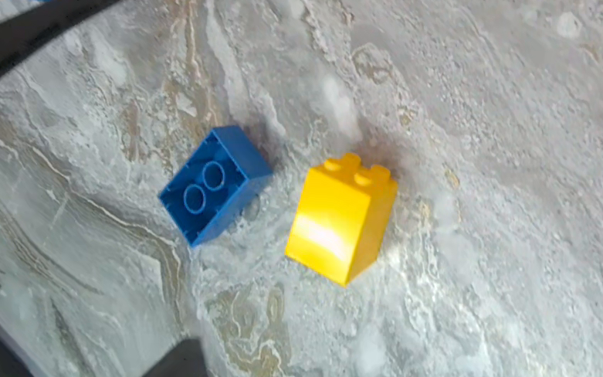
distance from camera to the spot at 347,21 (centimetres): 25.0
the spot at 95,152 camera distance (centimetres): 35.1
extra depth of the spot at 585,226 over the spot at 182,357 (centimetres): 10.3
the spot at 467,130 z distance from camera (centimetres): 22.6
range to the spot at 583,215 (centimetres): 20.5
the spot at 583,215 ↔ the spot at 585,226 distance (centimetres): 0.4
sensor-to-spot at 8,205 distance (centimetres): 39.6
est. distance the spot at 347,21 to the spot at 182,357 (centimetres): 18.3
